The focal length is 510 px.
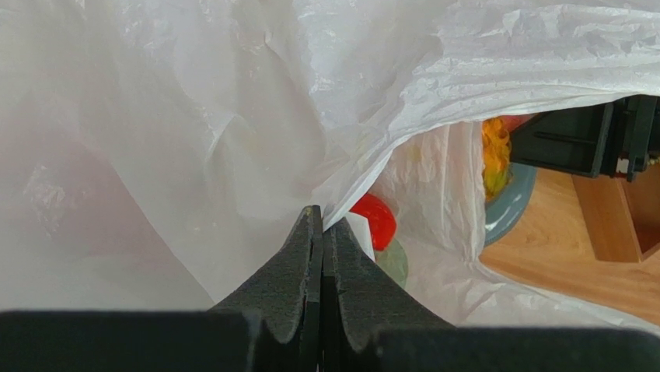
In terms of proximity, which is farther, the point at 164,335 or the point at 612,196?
the point at 612,196

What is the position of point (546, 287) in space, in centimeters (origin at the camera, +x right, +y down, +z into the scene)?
(21.8, 10.2, 51.6)

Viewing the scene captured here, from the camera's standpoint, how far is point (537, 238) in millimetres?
516

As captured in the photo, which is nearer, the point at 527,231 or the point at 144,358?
the point at 144,358

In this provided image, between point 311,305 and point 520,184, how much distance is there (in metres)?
0.441

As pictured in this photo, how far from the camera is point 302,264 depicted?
0.331ft

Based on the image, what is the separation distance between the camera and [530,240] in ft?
1.681

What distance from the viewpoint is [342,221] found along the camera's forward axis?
13.4cm

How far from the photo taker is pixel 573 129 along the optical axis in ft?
1.161

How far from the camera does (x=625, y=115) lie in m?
0.337

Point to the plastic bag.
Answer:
(171, 45)

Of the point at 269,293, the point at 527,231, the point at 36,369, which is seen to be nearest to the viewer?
the point at 36,369

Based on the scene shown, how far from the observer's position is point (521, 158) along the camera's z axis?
0.379 m

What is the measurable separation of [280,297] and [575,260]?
0.537 meters

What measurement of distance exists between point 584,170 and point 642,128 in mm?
45

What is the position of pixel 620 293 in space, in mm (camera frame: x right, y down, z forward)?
(329, 120, 578)

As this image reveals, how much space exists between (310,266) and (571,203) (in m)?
0.521

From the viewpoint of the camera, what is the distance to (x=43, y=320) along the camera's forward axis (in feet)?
0.111
